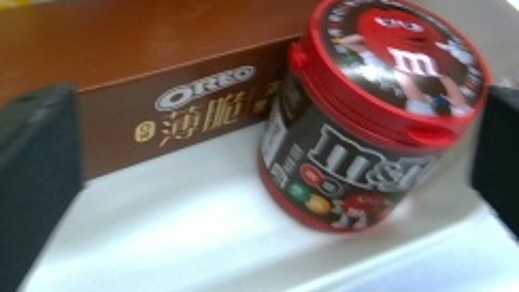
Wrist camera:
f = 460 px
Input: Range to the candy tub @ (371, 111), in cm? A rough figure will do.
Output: roughly 14 centimetres
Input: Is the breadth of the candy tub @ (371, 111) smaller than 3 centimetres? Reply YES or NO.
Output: NO
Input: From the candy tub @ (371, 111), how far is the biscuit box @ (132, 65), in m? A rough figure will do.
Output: roughly 0.08 metres
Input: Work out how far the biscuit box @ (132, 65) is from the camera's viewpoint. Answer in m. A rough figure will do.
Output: roughly 0.16 metres
